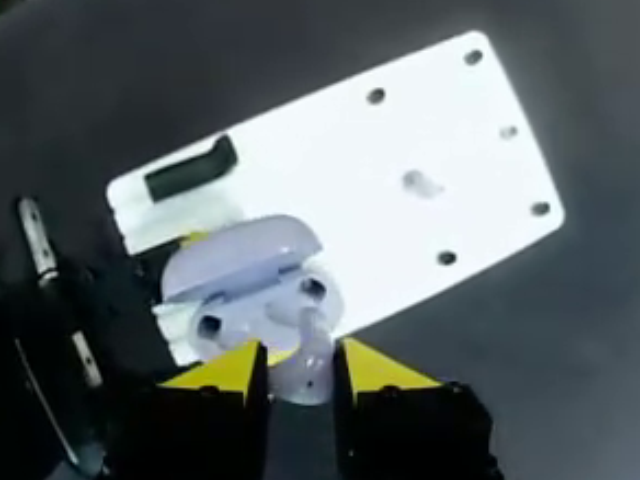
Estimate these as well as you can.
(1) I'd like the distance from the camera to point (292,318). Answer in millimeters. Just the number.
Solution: 142
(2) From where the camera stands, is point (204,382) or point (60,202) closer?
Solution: point (204,382)
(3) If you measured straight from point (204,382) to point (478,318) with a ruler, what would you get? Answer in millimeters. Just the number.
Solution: 264
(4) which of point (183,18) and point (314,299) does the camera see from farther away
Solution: point (183,18)
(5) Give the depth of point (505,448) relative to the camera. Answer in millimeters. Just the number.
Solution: 325
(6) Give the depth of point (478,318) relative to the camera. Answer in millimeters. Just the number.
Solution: 318
